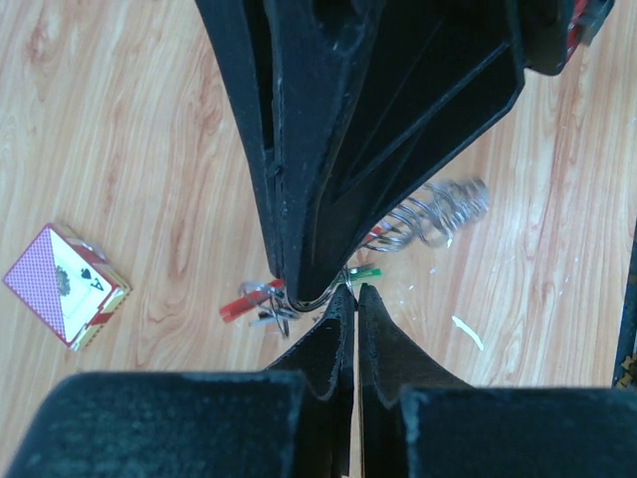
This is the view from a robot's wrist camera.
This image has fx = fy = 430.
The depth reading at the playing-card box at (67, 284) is 382 mm.
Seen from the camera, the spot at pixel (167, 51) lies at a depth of 412 mm.
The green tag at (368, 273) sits 339 mm from the camera.
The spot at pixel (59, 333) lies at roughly 378 mm from the camera.
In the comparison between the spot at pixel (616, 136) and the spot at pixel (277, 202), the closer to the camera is the spot at pixel (277, 202).
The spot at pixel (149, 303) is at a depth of 387 mm.
